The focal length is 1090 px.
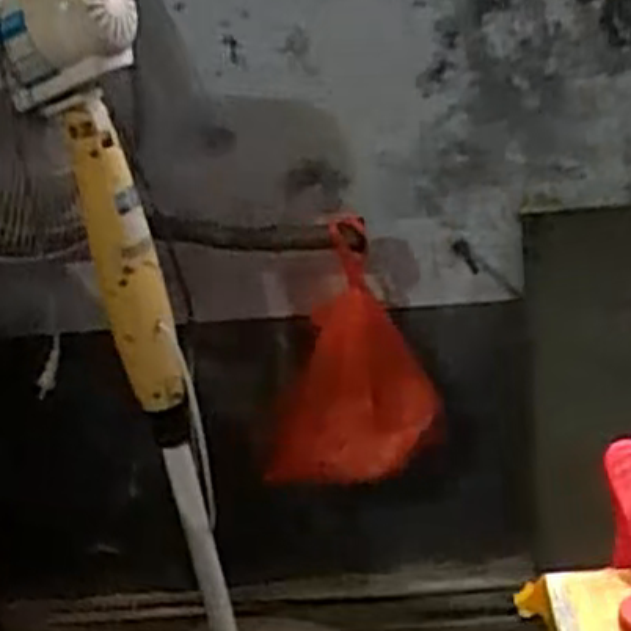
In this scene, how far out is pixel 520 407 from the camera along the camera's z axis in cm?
159.3

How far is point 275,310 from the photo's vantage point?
151.8 centimetres

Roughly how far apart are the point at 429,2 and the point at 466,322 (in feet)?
1.42

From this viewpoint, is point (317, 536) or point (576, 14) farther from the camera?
point (317, 536)

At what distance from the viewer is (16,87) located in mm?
1125

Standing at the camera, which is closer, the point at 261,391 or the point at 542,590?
the point at 542,590

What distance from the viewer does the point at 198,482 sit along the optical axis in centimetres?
128.0

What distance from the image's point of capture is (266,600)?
1613mm

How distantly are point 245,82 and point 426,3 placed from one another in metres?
0.26

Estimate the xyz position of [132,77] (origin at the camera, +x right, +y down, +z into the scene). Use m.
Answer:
(-0.210, -0.273, 1.251)

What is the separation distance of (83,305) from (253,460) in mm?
335

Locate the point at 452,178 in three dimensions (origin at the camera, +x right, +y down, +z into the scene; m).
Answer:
(0.186, -0.186, 1.480)

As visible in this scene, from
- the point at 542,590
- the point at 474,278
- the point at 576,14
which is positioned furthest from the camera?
the point at 474,278

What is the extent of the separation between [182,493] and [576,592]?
0.83 metres

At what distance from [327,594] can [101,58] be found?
0.89 meters

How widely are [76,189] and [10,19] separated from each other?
18.9cm

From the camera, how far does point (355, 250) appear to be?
1.43 m

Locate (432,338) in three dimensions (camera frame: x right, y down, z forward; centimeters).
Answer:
(16.5, 3.2, 154.4)

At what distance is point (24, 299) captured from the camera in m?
1.46

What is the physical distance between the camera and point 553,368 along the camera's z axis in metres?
1.56

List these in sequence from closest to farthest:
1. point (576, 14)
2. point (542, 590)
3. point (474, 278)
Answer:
point (542, 590)
point (576, 14)
point (474, 278)

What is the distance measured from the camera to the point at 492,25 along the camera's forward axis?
4.432 feet

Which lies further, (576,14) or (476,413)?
(476,413)
